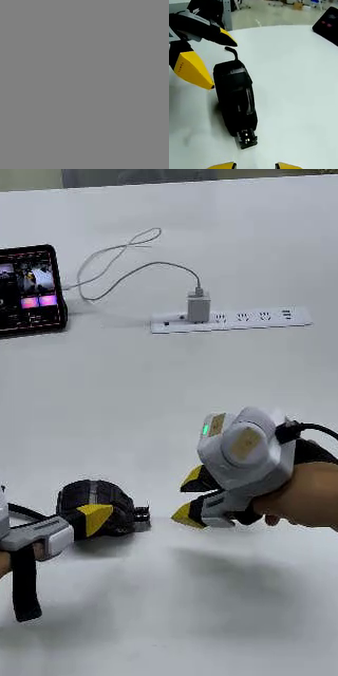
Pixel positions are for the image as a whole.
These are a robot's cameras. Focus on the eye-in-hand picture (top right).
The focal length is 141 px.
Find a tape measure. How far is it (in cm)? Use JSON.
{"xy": [235, 97], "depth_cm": 17.5}
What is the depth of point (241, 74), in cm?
17.4
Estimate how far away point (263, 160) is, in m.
0.175
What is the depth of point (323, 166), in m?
0.162
